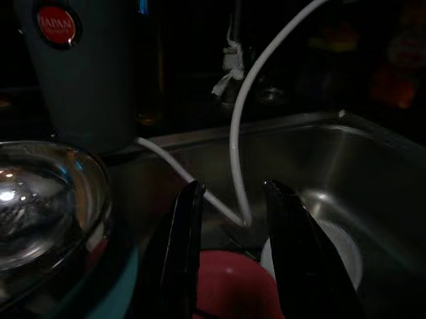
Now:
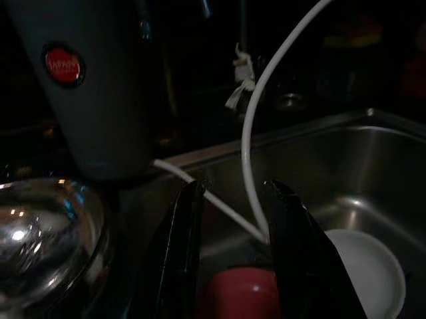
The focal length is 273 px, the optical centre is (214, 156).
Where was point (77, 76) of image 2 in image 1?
[71, 38]
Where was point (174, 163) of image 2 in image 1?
[158, 143]
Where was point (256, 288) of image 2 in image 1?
[230, 270]
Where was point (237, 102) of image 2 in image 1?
[223, 90]
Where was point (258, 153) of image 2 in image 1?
[239, 141]
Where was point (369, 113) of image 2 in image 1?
[341, 114]
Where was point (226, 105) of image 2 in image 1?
[212, 91]
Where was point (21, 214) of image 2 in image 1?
[9, 175]
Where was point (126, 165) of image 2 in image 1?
[111, 139]
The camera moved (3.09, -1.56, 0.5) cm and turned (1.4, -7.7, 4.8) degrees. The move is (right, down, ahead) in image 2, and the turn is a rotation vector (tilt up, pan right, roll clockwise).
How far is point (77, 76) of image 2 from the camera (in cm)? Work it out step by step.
In image 1: (71, 38)
Lens distortion: small
With the camera's turn undone = (71, 38) rotated by (-1.4, 7.7, -4.8) degrees = (108, 63)
Shift in x = 108 - 77 = 31 px
Pixels from centre = 108 - 214 = -106 px
Depth = (focal length * move right - pixels from centre * move ahead) / shift = (273 * 3.09 - (-106) * 0.5) / 31 = (843.57 - (-53)) / 31 = 896.57 / 31 = 28.9 cm
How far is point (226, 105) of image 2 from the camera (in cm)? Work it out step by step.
In image 1: (212, 91)
Lens distortion: small
With the camera's turn undone = (212, 91) rotated by (-1.4, 7.7, -4.8) degrees = (244, 96)
Shift in x = 244 - 226 = 18 px
Pixels from centre = 244 - 214 = 30 px
Depth = (focal length * move right - pixels from centre * move ahead) / shift = (273 * 3.09 - 30 * 0.5) / 18 = (843.57 - 15) / 18 = 828.57 / 18 = 46.0 cm
